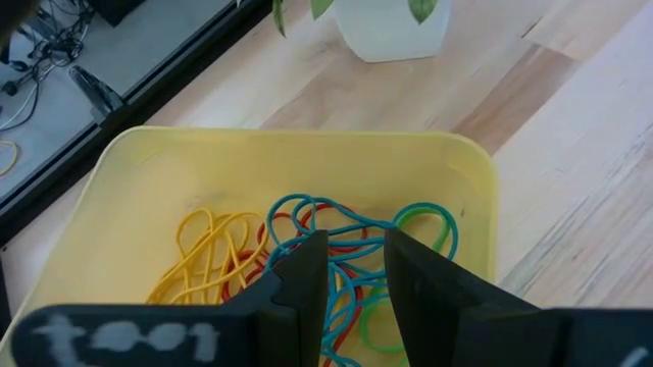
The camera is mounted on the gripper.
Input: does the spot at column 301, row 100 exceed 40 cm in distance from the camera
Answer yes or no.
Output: No
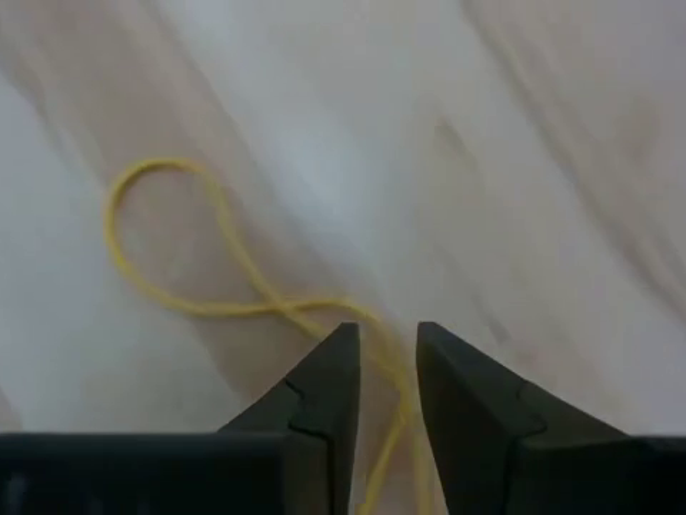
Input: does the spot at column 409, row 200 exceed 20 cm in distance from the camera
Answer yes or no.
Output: No
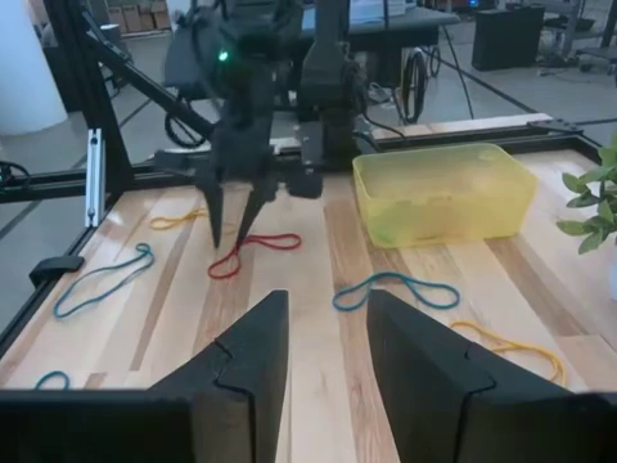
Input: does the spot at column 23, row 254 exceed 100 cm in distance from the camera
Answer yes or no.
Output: Yes
